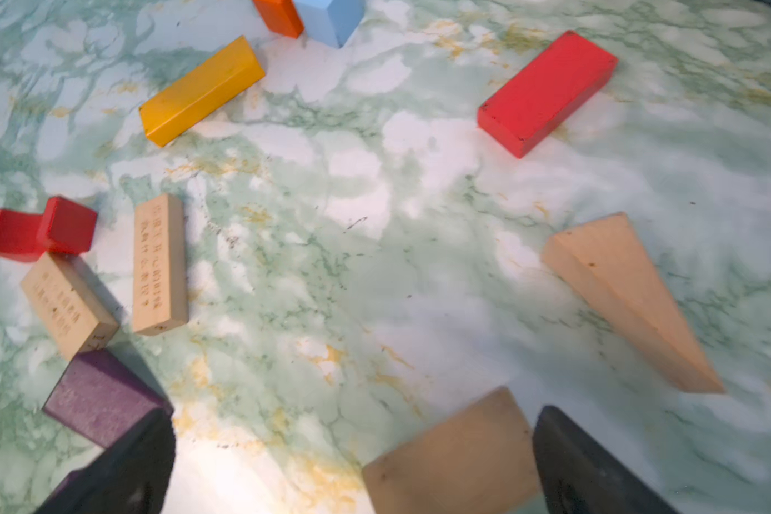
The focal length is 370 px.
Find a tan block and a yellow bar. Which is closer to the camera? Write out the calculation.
Tan block: pixel (80, 324), depth ≈ 21.3 cm
Yellow bar: pixel (228, 74), depth ≈ 25.2 cm
Comparison: 21.3 < 25.2
Closer to the camera: tan block
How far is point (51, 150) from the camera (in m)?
0.307
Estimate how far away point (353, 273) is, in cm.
19.0
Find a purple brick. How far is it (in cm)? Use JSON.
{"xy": [98, 400], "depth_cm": 18.7}
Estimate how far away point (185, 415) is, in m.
0.186
